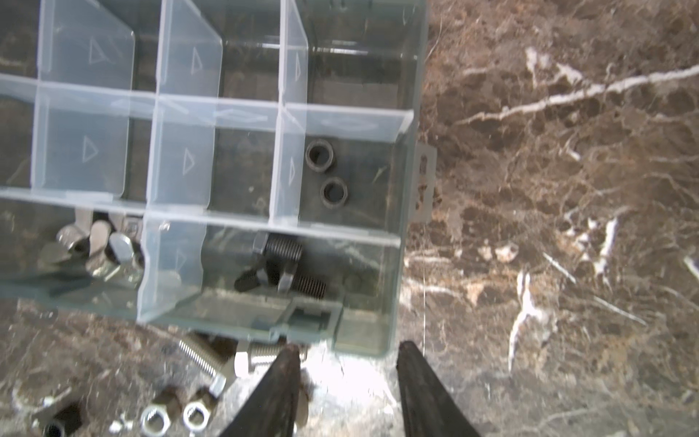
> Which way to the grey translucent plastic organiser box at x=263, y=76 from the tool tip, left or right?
Left for the grey translucent plastic organiser box.
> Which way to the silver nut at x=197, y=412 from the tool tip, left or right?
Left for the silver nut at x=197, y=412.
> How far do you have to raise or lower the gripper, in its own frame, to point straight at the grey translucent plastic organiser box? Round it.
Approximately 4 in up.
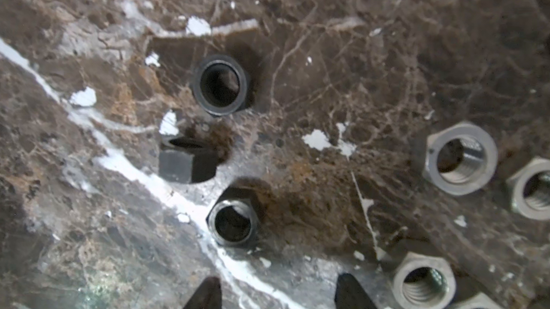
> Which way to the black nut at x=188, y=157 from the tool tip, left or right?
Left for the black nut at x=188, y=157.
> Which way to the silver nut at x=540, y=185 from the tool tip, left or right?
Right for the silver nut at x=540, y=185.
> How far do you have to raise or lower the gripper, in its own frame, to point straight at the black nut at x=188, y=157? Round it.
Approximately 2 in up.
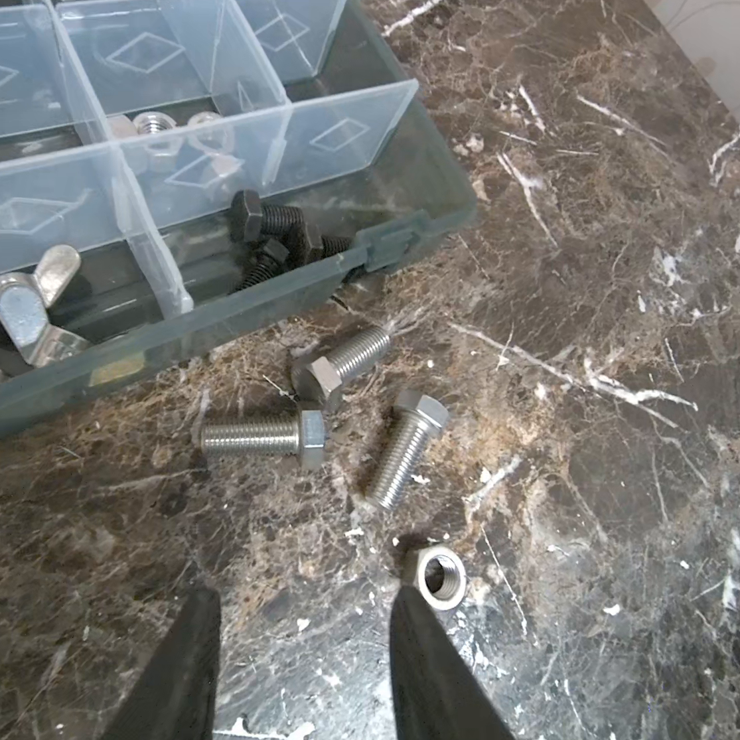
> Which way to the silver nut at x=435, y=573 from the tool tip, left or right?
Right for the silver nut at x=435, y=573.
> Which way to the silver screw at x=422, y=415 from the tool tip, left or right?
Right for the silver screw at x=422, y=415.
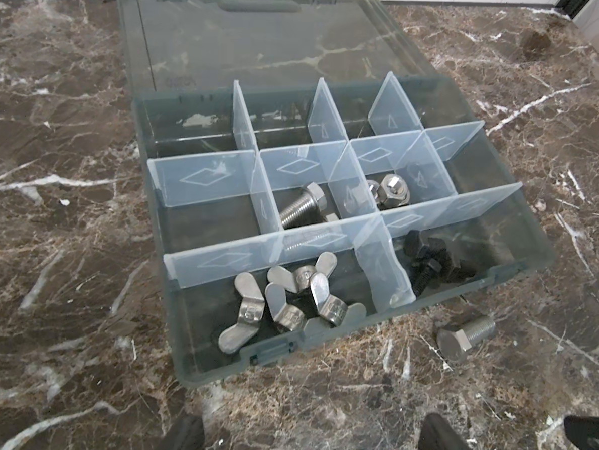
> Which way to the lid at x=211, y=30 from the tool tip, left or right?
Left for the lid.
